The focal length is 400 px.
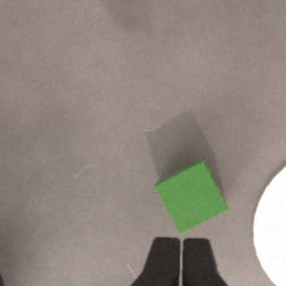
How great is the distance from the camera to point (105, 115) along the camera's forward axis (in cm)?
26.1

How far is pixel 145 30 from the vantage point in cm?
25.7

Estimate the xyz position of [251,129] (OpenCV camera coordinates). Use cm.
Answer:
(6.7, -0.8, 24.9)

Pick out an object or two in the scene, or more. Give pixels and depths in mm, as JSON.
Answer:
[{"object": "block", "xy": [191, 195], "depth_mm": 224}]

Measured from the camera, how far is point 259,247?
24.6 centimetres

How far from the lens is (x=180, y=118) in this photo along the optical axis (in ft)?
0.836

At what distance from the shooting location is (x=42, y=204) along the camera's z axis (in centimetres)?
26.9

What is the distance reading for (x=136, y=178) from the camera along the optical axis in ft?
0.852

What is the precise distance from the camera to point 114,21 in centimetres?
25.9

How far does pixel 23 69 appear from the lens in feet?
0.879
